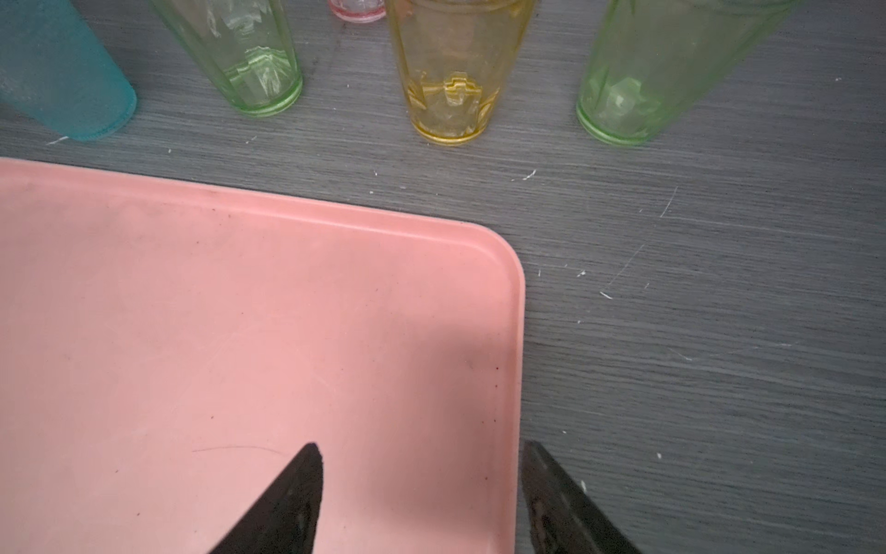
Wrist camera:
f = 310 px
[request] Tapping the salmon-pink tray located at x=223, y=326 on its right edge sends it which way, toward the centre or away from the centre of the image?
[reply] away from the centre
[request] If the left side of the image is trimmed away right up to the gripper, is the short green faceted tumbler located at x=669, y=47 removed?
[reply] no
